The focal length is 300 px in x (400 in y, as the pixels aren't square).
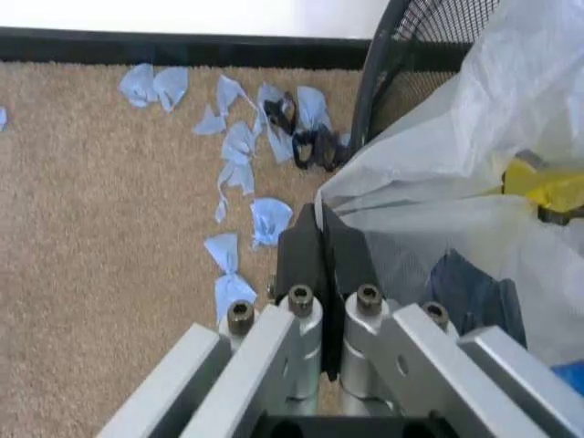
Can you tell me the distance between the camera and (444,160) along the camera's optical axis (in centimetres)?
15.2

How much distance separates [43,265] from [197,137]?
248 mm

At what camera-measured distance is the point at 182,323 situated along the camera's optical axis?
16.09 inches

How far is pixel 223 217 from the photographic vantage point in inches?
17.51

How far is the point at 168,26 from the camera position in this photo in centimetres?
41.6

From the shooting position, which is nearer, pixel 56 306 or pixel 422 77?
pixel 56 306

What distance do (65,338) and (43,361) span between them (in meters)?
0.032

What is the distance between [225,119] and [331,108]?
0.174 meters

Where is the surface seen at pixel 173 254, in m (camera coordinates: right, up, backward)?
(-0.168, -0.033, -0.425)

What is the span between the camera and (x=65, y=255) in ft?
1.337

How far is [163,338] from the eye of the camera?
40.2 centimetres

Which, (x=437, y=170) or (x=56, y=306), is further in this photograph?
(x=56, y=306)

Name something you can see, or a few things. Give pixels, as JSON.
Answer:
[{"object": "film", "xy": [474, 128]}]

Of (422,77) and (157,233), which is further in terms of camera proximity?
(422,77)

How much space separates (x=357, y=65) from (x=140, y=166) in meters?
0.366

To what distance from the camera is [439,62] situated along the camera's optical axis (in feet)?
1.631

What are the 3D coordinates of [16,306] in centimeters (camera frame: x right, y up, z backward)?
(-36.4, -8.2, -39.0)

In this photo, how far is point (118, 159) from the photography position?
1.442 feet
